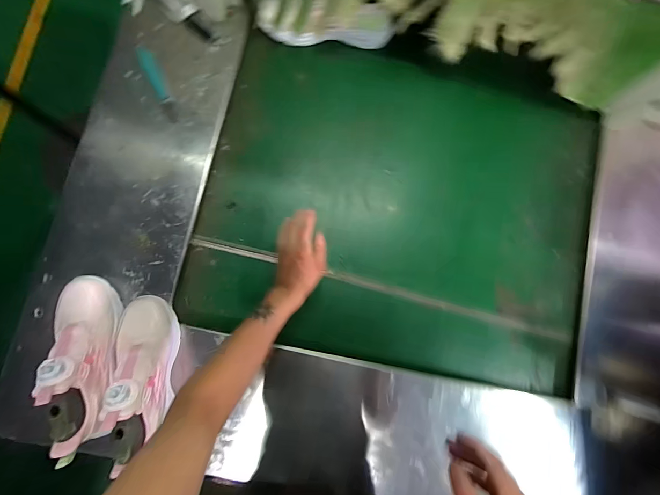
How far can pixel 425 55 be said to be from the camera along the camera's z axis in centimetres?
71.5

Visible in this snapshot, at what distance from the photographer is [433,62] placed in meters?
0.719

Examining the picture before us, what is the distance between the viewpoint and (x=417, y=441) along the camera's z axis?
0.604 m

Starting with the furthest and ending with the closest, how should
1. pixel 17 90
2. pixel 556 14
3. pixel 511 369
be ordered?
pixel 17 90
pixel 511 369
pixel 556 14

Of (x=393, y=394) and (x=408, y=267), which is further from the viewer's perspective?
(x=408, y=267)

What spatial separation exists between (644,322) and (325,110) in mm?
821

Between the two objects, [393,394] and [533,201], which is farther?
[533,201]

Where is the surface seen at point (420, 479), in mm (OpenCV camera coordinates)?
(163, 415, 591)

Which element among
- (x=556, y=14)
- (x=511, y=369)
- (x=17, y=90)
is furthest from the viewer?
(x=17, y=90)

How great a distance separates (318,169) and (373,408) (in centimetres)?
47.8

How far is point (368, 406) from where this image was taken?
625 millimetres

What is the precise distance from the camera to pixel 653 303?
2.332 feet

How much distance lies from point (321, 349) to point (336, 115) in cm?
48.1

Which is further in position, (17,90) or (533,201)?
(17,90)

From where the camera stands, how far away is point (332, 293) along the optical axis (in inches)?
25.71

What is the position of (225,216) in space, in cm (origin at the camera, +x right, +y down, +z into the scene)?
(-20.5, -6.1, 64.7)

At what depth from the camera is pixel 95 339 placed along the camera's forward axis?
50.4 centimetres

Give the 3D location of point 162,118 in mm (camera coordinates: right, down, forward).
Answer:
(-310, -239, 614)

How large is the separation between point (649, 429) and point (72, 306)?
114.1 cm

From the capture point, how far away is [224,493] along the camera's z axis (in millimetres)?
570

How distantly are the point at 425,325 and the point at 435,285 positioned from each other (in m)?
0.085

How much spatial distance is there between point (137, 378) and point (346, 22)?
29.04 inches

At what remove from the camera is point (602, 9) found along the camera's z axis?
0.536 metres
